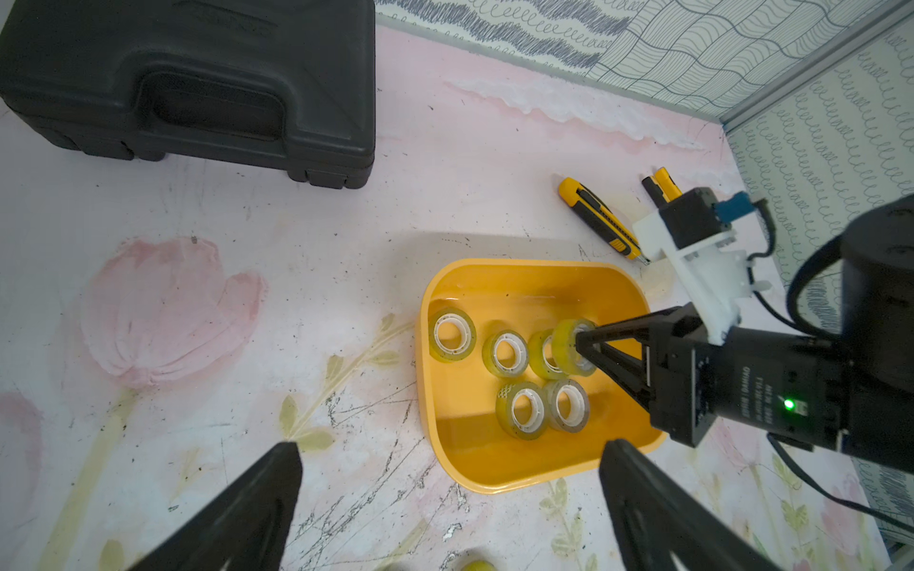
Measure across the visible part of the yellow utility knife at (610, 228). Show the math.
True size ≈ 13.7 cm
Opposite edges: (561, 182), (639, 255)
Size in the image = sqrt((639 - 561)^2 + (255 - 182)^2) = 107 px
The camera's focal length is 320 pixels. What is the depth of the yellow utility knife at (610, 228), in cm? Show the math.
Depth = focal length * true size / size in the image = 320 * 13.7 / 107 = 41.0 cm
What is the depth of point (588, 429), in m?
0.328
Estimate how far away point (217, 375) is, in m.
0.237
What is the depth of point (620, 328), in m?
0.255
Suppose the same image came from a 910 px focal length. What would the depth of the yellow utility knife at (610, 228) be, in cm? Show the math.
Depth = focal length * true size / size in the image = 910 * 13.7 / 107 = 116.5 cm
